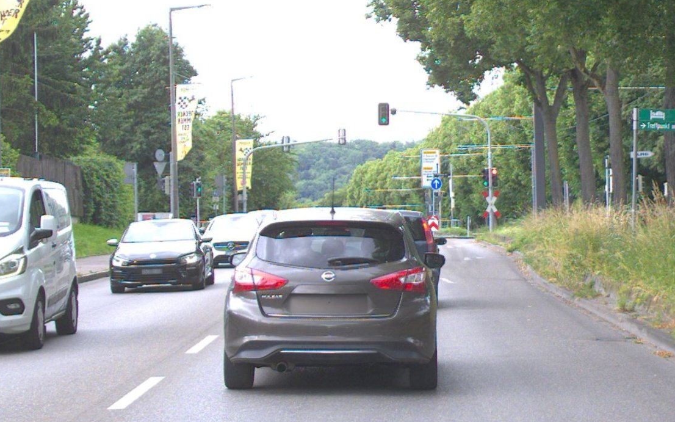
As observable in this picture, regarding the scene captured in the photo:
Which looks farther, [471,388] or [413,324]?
[471,388]

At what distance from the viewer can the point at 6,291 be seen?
23397 mm

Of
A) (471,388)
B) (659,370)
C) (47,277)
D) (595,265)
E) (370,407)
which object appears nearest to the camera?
(370,407)

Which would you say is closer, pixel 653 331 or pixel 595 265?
pixel 653 331

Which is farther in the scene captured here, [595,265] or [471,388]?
[595,265]

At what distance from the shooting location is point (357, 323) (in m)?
16.5

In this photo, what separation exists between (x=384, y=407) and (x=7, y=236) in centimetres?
904

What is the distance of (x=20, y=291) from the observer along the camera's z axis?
23.4 m

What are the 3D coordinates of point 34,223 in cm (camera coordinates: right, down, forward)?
(-353, 15, 2455)

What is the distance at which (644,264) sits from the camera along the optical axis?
97.8 ft

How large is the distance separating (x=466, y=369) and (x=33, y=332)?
238 inches

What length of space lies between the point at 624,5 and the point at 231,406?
983 inches

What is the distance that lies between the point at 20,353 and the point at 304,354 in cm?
750

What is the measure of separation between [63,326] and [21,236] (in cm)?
114

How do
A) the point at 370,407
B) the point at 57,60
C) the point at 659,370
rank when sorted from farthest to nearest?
1. the point at 57,60
2. the point at 659,370
3. the point at 370,407

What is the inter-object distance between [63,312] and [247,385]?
24.6 ft

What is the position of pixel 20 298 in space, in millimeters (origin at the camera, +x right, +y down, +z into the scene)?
(-3522, 967, 23413)

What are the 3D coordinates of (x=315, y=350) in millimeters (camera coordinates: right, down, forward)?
(-169, 1087, 16377)

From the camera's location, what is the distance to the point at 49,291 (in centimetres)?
2367

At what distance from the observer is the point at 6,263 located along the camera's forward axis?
23440 mm

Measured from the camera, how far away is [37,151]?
66.8 metres

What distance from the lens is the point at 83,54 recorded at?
78984 mm

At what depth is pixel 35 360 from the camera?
22.0 m
